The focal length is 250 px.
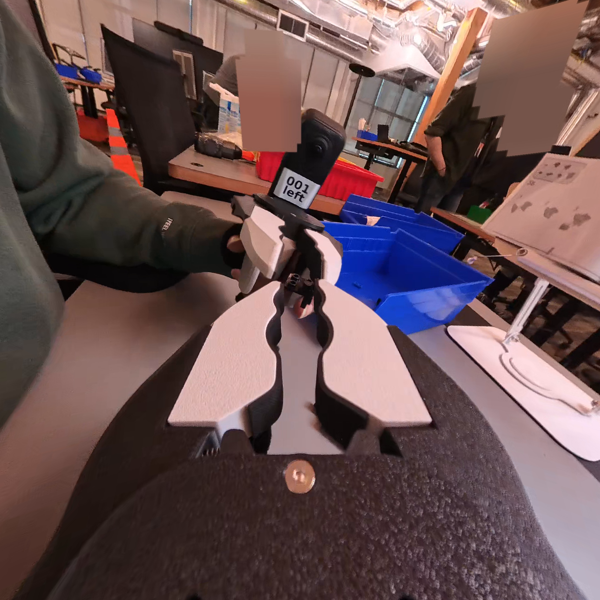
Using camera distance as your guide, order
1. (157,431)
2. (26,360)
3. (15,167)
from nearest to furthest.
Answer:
1. (157,431)
2. (26,360)
3. (15,167)

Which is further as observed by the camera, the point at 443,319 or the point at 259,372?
the point at 443,319

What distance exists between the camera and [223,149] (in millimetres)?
889

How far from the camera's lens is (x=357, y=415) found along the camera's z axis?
65 millimetres

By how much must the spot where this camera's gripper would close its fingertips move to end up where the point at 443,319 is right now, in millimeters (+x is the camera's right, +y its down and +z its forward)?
(251, 42, 295)

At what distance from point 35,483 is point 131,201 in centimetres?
28.1

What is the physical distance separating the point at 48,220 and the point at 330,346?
0.370 m

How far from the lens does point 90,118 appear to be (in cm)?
346.7

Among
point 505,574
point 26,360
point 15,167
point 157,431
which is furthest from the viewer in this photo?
point 15,167

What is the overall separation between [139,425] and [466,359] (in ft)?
1.463

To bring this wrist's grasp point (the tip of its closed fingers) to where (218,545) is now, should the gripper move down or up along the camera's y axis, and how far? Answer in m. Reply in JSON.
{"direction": "down", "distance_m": 0.048}

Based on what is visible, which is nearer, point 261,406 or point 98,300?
point 261,406

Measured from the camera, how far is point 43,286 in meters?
0.218

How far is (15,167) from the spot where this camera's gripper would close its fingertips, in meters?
0.299

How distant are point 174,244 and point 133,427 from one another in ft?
0.941

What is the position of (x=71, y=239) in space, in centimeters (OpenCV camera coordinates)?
(-26.9, -7.2, 29.6)

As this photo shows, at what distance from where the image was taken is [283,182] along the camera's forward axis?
9.72 inches

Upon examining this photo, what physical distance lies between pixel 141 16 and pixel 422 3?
4894 mm

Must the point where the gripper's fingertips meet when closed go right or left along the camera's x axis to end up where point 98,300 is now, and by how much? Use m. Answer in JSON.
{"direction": "left", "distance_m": 0.230}

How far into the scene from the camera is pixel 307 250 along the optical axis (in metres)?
0.197

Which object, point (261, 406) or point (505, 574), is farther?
point (261, 406)

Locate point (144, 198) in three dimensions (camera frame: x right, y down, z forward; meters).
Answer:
(-0.193, -0.126, 0.313)

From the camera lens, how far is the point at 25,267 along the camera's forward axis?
0.640 feet

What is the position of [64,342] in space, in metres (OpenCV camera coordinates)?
(-0.220, 0.040, 0.235)

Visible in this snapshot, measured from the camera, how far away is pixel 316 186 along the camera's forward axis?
0.248m

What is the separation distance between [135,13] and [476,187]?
661.3cm

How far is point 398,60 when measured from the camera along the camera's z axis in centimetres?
464.2
